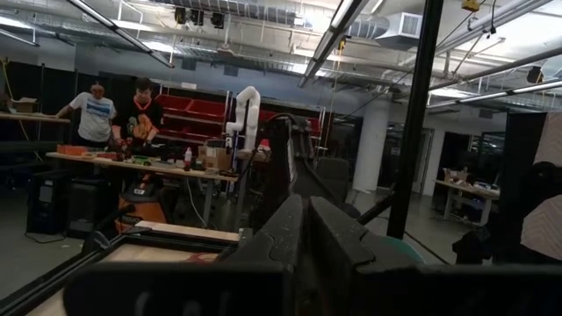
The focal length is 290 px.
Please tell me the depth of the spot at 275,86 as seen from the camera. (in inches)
198.0
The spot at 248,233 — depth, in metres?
0.887
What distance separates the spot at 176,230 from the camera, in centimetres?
84.9
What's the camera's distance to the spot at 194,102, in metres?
3.740
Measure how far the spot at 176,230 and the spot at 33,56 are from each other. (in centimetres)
578.6
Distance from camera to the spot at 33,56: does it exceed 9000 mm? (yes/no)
No
